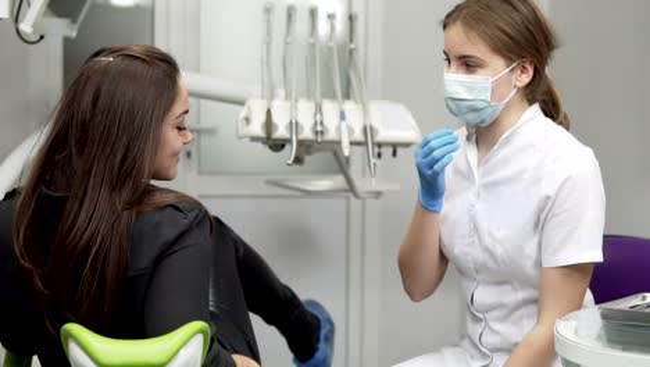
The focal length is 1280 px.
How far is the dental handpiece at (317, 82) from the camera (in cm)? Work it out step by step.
Opposite edges: (315, 5), (319, 142)
Physical size ≈ 29.2 cm
Size in pixels = √((319 − 315)² + (142 − 5)²) = 137 px
Depth = focal length × physical size ÷ size in pixels = 1280 × 29.2 ÷ 137 = 272.8 cm
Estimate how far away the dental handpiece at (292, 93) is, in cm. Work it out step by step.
Opposite edges: (289, 5), (292, 165)
Physical size ≈ 39.2 cm
Size in pixels = √((292 − 289)² + (165 − 5)²) = 160 px
Depth = focal length × physical size ÷ size in pixels = 1280 × 39.2 ÷ 160 = 313.6 cm
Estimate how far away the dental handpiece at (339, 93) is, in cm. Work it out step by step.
Opposite edges: (330, 12), (347, 157)
Physical size ≈ 31.6 cm
Size in pixels = √((347 − 330)² + (157 − 12)²) = 146 px
Depth = focal length × physical size ÷ size in pixels = 1280 × 31.6 ÷ 146 = 277.0 cm
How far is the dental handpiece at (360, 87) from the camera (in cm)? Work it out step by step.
Opposite edges: (348, 16), (372, 181)
Physical size ≈ 38.0 cm
Size in pixels = √((372 − 348)² + (181 − 16)²) = 167 px
Depth = focal length × physical size ÷ size in pixels = 1280 × 38.0 ÷ 167 = 291.3 cm
